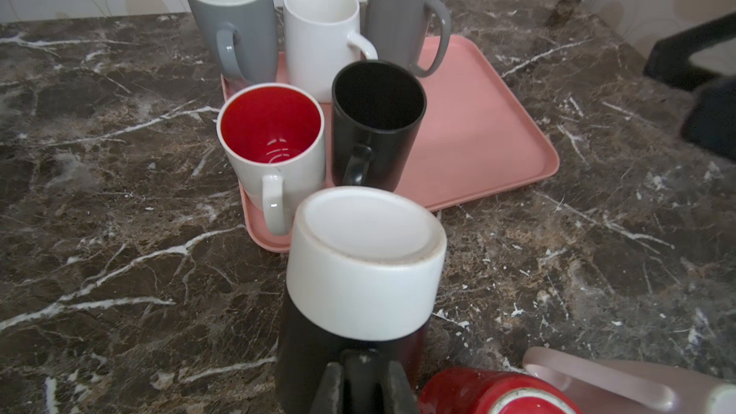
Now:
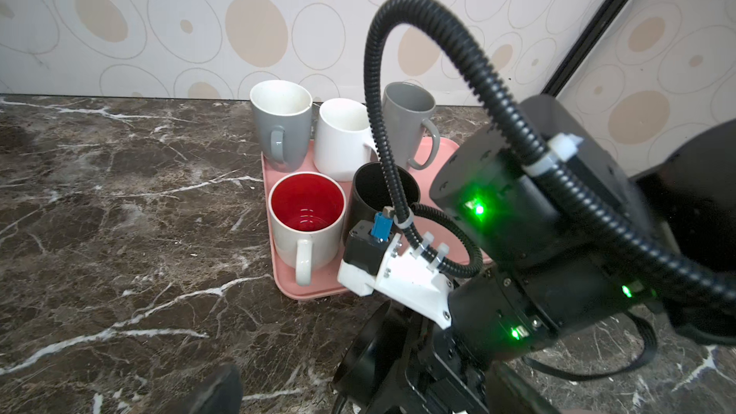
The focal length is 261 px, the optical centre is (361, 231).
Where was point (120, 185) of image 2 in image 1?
[50, 131]
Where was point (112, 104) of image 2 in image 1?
[28, 29]
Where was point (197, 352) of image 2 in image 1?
[163, 322]
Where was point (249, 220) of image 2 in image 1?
[214, 161]
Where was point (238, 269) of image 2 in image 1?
[204, 221]
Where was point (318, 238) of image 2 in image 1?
[290, 173]
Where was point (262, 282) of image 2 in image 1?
[235, 234]
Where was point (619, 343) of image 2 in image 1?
[674, 273]
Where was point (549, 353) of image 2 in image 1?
[588, 291]
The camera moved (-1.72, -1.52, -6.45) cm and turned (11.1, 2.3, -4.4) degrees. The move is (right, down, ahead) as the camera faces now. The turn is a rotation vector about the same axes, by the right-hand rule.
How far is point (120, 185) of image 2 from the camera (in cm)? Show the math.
In image 1: (50, 131)
Lens distortion: small
With the camera's turn undone = (50, 131) rotated by (-11.1, -2.3, 4.4) degrees = (51, 159)
Shift in x = 51 - 120 = -69 px
Pixels from centre = 51 - 361 = -310 px
Depth = (focal length * move right - pixels from centre * move ahead) / shift = (261 * (-1.72) - (-310) * (-6.45)) / (-69) = (-448.92 - 1999.5) / (-69) = -2448.42 / (-69) = 35.5 cm
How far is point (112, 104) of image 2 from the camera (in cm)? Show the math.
In image 1: (28, 29)
Lens distortion: small, but non-square pixels can throw off triangulation
Depth ~ 43.2 cm
